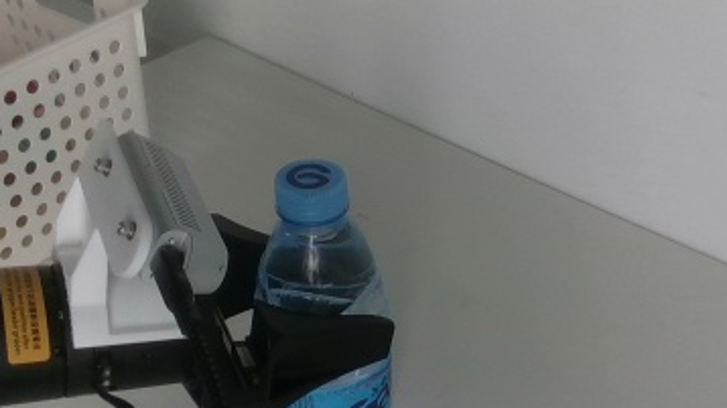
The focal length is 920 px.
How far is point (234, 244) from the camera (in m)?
0.447
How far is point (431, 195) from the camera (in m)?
0.693
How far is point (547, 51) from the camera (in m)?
0.625
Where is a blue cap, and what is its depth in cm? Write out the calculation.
Location: (309, 179)
Edge pixels: (275, 192), (348, 192)
Size in pixels = 348 - 275 = 73 px
Physical size ≈ 3.2 cm
Distance from the camera = focal length × physical size / size in pixels = 920 × 3.2 / 73 = 40.3 cm
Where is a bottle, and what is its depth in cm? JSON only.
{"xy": [317, 275], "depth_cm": 41.6}
